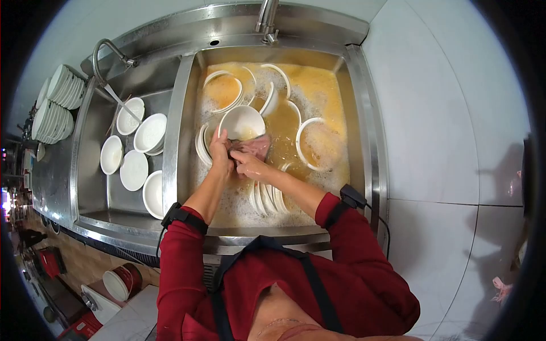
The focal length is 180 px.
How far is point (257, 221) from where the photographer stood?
0.518 m

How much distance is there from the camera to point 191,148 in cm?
50.3

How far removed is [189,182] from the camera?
19.81 inches

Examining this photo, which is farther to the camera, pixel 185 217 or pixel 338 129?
pixel 338 129

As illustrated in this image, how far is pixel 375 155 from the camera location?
1.422ft

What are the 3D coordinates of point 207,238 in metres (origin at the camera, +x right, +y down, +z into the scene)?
(-0.161, 0.163, 0.424)

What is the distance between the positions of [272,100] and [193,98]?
0.270 metres

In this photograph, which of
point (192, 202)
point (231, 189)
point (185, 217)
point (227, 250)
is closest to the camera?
point (185, 217)

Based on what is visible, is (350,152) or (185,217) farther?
(350,152)

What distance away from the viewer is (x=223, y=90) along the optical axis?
0.528 metres

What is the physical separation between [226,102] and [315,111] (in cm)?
29.9

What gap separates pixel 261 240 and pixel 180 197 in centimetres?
26.4

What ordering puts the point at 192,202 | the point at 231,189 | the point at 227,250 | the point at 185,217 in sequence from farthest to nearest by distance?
the point at 231,189 > the point at 227,250 > the point at 192,202 > the point at 185,217

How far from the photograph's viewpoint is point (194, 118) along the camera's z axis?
0.511 m

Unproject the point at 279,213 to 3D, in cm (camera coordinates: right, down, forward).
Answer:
(3.4, 10.8, 52.3)

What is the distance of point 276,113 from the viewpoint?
554 mm

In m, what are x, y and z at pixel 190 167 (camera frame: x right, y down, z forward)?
(-0.243, -0.032, 0.505)

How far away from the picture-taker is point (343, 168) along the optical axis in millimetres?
547

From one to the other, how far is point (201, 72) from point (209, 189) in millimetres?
449

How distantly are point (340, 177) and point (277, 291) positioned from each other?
0.436 meters

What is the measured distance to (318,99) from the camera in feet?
1.796

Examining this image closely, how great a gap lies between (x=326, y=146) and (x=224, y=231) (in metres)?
0.411
